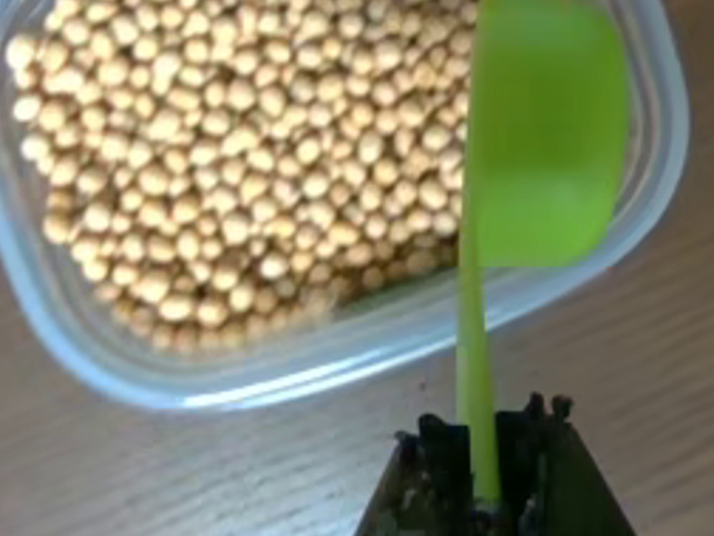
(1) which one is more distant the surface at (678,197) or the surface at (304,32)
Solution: surface at (678,197)
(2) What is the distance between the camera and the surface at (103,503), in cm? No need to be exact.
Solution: 29
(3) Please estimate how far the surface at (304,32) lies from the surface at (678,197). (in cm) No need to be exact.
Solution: 13
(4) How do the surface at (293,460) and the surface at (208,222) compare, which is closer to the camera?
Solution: surface at (208,222)
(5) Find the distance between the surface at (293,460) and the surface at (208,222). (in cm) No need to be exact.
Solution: 9
